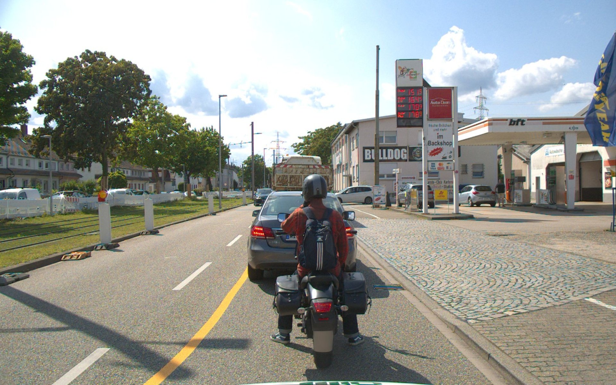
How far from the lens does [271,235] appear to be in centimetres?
798

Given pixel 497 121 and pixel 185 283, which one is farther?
pixel 497 121

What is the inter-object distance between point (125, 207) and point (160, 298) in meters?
37.9

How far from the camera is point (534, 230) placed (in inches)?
667

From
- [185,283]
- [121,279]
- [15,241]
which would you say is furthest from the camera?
[15,241]

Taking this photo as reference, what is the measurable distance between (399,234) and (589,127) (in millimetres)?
7538

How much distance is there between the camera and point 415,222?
21601 millimetres

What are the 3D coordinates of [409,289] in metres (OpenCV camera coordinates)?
(1.53, 1.50, 8.16)

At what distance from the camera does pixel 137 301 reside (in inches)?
281

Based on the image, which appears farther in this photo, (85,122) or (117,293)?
(85,122)

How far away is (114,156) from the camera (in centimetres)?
4601

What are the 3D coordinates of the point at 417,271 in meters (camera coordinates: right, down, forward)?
(1.91, 1.43, 9.47)

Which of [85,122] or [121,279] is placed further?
[85,122]

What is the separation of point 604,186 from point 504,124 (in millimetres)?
14956

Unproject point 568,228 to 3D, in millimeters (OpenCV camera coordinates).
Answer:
(8774, 1267, 17753)

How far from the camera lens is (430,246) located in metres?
13.1

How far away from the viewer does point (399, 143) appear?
164 feet

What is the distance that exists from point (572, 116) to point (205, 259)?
80.8 feet

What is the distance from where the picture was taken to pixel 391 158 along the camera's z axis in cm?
4990

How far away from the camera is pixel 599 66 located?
664 inches

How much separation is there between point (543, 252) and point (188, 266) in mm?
7440

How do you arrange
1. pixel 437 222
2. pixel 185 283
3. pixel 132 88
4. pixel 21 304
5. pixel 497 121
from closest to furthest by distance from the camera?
pixel 21 304, pixel 185 283, pixel 437 222, pixel 497 121, pixel 132 88

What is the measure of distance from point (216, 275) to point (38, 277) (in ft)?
11.4
